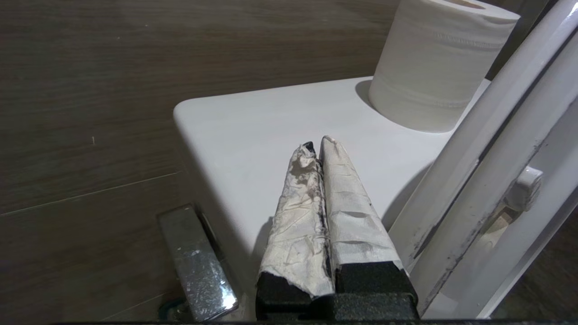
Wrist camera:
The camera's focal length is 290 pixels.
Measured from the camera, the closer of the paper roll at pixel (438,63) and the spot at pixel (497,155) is the spot at pixel (497,155).
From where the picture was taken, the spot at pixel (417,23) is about 24.4 cm away.
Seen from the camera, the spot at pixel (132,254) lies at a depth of 45.5 cm.
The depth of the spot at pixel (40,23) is 24.7 cm.
